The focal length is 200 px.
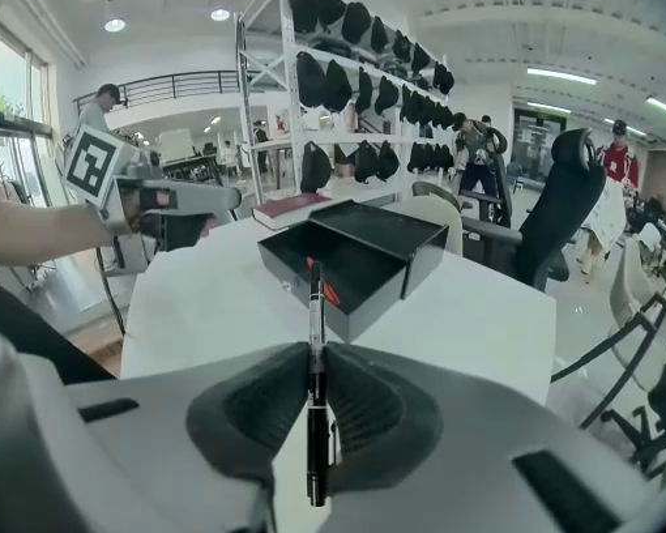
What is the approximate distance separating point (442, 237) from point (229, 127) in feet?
20.909

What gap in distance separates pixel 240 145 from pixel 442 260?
20.381ft

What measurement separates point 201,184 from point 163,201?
0.141ft

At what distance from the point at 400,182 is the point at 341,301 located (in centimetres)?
144.7

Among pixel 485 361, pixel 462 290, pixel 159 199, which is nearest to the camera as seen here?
pixel 159 199

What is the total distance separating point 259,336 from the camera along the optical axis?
0.814 ft

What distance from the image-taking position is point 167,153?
1.151 m

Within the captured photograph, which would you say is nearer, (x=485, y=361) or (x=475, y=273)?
(x=485, y=361)

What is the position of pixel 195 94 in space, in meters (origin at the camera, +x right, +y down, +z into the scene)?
(-3.850, -4.809, 3.562)

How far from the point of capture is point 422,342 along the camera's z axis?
0.768ft

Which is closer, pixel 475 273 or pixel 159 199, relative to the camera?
pixel 159 199

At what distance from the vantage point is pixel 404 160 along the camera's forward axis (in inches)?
56.39

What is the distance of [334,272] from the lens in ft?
1.191

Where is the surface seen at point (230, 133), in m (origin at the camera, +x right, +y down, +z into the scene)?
(-2.880, -3.735, 4.408)

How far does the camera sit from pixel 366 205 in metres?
0.445

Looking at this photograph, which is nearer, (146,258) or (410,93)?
(146,258)

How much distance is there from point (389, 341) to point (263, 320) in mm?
175

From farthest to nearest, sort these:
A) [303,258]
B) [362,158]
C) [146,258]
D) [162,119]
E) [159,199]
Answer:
[162,119] → [362,158] → [303,258] → [146,258] → [159,199]

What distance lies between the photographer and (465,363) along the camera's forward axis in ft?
0.667

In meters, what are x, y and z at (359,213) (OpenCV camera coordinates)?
(0.058, -0.112, 0.409)

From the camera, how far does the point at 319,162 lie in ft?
2.753

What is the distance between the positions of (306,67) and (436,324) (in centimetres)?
101.1

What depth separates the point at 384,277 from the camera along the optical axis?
1.014 ft
